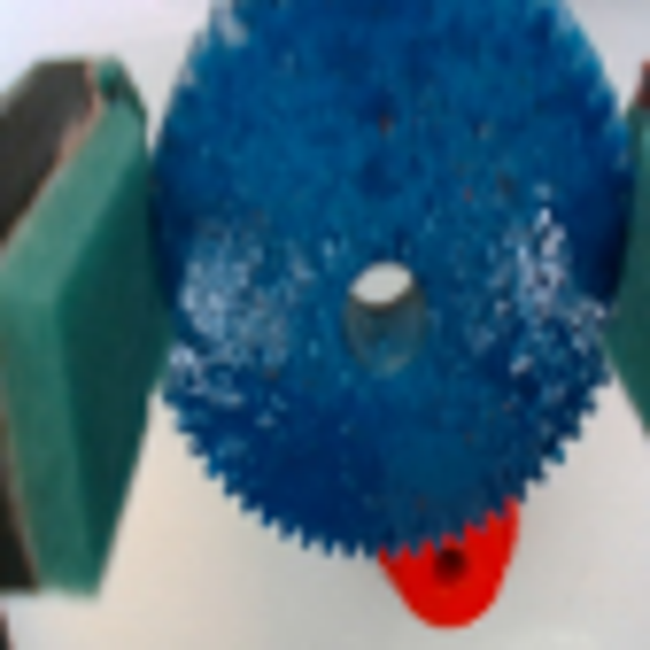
Query: What's the depth to pixel (158, 638), in centimeters?
Result: 34.9
Query: Where along the depth axis is pixel (553, 599), counting from the camera, in centimeters?
Result: 38.0
Query: Pixel (189, 491) and pixel (514, 599): which of them is farther from the lens?
Result: pixel (514, 599)
Query: how far away is pixel (367, 599) from the camera in this shot
Use centimeters.
Result: 34.8
Query: what is distance of pixel (166, 622) to the camera
Use centimeters.
Result: 34.6
Query: From the camera, how far is pixel (553, 584), in centimeters?
Result: 37.5
